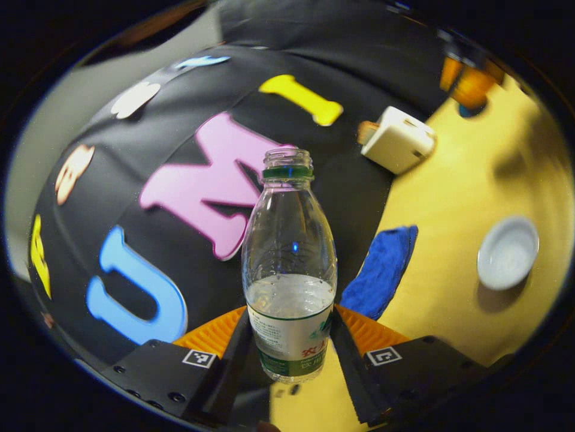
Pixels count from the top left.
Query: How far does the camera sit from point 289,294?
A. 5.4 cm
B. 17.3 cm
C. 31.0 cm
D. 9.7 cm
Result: D. 9.7 cm
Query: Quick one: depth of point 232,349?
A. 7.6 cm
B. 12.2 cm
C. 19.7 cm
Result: A. 7.6 cm
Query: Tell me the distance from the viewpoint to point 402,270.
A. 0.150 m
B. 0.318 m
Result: B. 0.318 m
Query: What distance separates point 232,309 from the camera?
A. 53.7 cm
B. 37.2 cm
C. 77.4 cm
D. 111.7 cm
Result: B. 37.2 cm
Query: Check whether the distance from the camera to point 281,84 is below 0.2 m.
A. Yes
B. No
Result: B. No
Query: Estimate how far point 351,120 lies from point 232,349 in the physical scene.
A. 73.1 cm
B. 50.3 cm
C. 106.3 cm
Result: A. 73.1 cm
